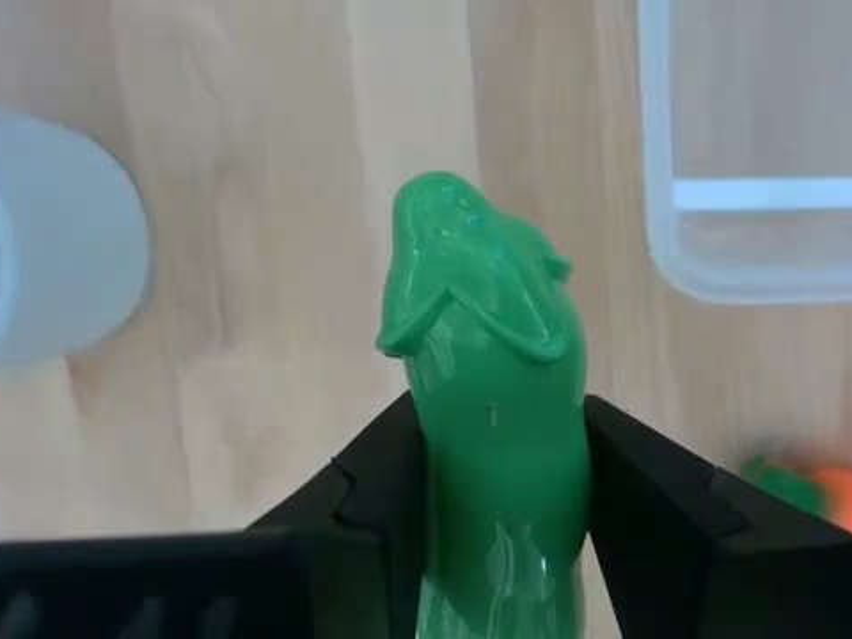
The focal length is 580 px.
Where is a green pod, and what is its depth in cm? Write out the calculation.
Position in the image: (483, 302)
Endpoints: (413, 409), (582, 401)
Size in pixels = √((582 − 413)² + (409 − 401)²) = 169 px
Actual size ≈ 2.7 cm
Depth = focal length × actual size / size in pixels = 580 × 2.7 / 169 = 9.3 cm
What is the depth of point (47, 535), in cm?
26.7
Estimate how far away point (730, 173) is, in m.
0.225
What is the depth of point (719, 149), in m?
0.224
